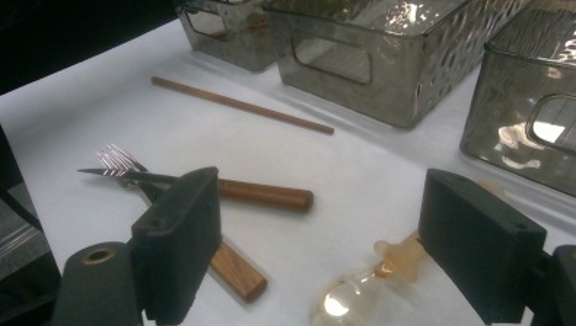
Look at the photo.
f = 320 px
Find the depth of the amber plastic spoon at pixel x=347, y=300. Reply in plain English.
Answer: Its depth is about 16.4cm.
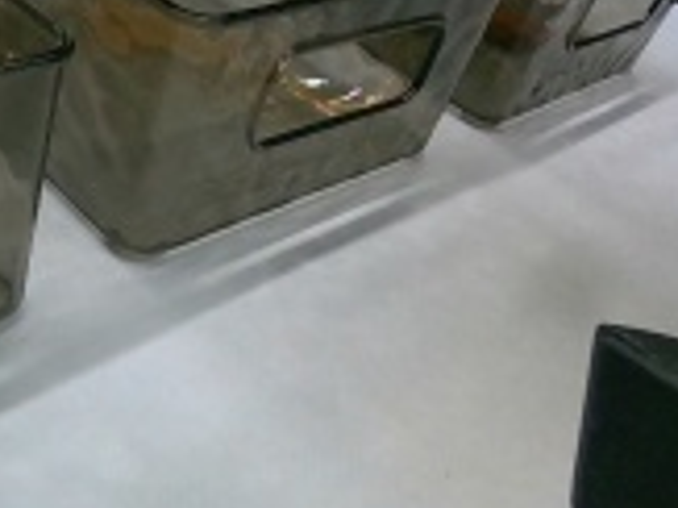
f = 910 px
Find the depth of the desk at pixel x=235, y=439. Reply in plain English.
Answer: Its depth is about 21.9cm.
